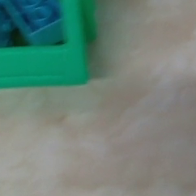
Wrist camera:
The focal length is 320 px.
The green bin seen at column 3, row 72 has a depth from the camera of 23 centimeters.
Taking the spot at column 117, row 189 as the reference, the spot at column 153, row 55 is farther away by 4 centimeters.
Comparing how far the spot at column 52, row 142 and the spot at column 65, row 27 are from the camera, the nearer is the spot at column 65, row 27.
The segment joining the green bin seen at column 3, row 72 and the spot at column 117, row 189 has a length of 11 centimeters.
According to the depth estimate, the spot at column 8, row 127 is 26 centimeters from the camera.
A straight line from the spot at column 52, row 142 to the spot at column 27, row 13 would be 9 centimeters long.
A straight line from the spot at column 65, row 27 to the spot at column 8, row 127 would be 9 centimeters long.
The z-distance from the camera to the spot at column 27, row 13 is 24 centimeters.
